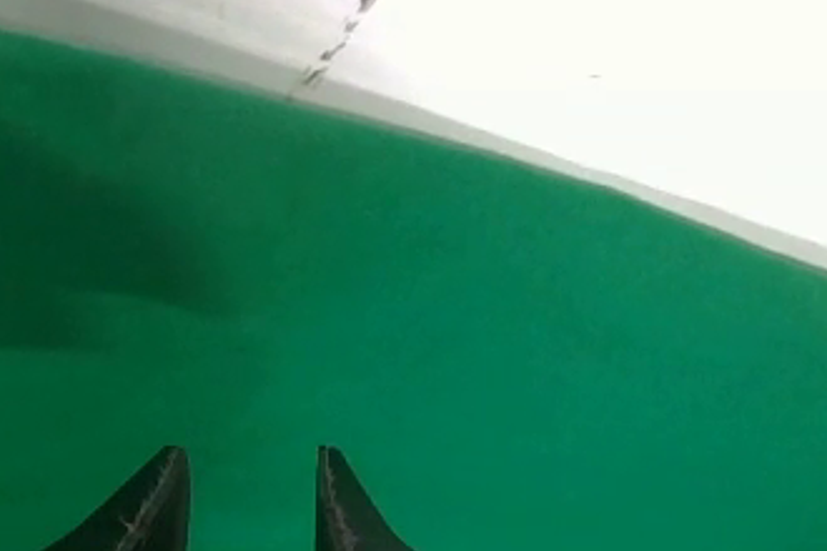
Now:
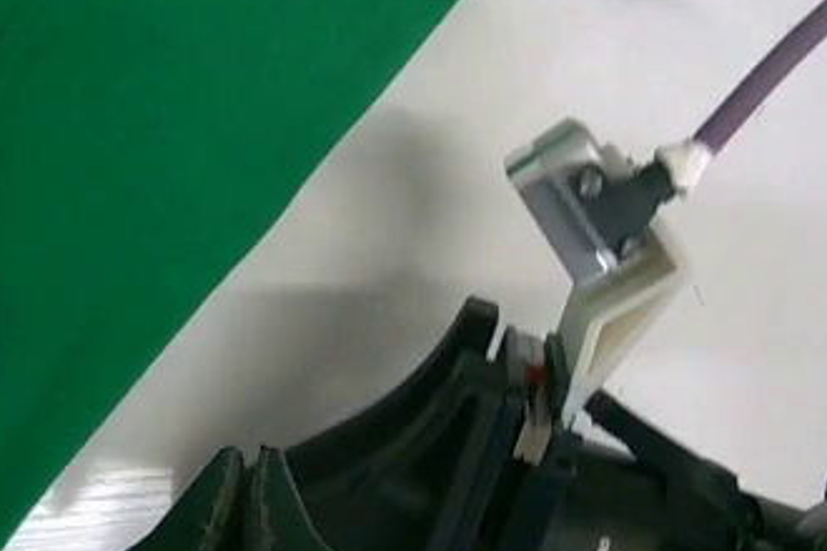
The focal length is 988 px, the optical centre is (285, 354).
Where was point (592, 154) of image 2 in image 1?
moved
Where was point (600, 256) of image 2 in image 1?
moved
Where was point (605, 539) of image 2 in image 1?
out of view
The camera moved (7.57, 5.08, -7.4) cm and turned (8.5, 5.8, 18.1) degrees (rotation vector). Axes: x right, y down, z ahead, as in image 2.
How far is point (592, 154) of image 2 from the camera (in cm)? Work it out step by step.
In image 1: it moved, so can't triangulate
Depth by eye ≈ 23.9 cm
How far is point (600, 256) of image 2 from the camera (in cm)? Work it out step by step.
In image 1: it moved, so can't triangulate
Depth by eye ≈ 24.2 cm
